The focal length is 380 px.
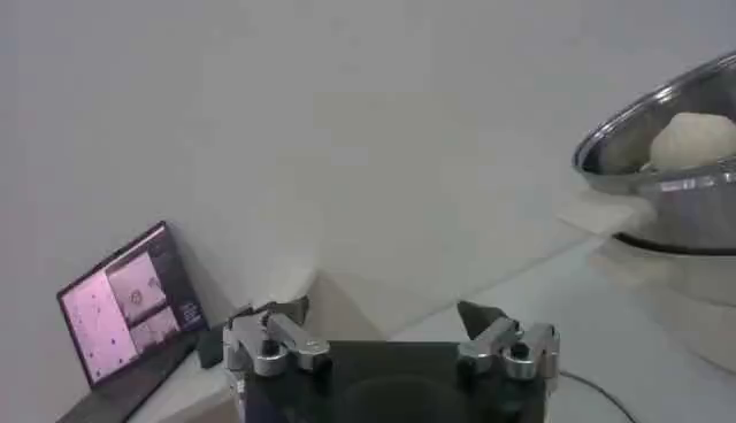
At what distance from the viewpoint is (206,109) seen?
72.7 cm

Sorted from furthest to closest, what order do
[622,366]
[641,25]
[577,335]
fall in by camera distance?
[641,25]
[577,335]
[622,366]

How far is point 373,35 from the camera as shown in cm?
64.5

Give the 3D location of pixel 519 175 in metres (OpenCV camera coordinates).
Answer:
(0.272, -0.065, 0.669)

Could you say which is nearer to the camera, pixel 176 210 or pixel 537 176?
pixel 537 176

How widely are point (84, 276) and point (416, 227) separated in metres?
0.772

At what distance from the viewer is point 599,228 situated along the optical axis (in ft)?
1.029

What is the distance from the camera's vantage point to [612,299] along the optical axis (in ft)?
1.683

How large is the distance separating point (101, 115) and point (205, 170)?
0.790 feet

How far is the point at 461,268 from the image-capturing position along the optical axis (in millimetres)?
735

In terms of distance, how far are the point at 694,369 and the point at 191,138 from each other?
822 mm

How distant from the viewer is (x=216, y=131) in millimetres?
736

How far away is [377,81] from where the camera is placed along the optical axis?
664 mm

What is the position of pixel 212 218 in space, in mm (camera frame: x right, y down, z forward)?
(-319, 14, 789)

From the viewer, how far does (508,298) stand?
660mm

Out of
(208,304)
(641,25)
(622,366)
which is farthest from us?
(208,304)

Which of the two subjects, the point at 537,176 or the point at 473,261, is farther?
the point at 473,261

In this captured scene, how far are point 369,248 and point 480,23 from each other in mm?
442

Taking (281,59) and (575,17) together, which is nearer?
(575,17)

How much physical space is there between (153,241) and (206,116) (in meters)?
0.296

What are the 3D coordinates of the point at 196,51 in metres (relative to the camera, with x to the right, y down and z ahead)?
(-0.315, -0.299, 0.700)

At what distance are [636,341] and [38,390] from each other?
1.337 meters

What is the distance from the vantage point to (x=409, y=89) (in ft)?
2.163
